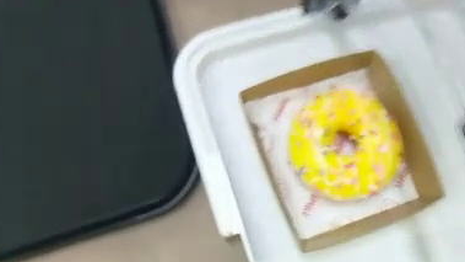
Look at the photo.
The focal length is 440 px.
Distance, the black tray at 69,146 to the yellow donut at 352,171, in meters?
0.257m or so.

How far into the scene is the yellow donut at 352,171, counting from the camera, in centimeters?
About 34.6cm from the camera.

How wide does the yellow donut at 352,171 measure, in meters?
I'd estimate 0.090m.

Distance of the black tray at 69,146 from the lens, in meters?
I'd estimate 0.372m.

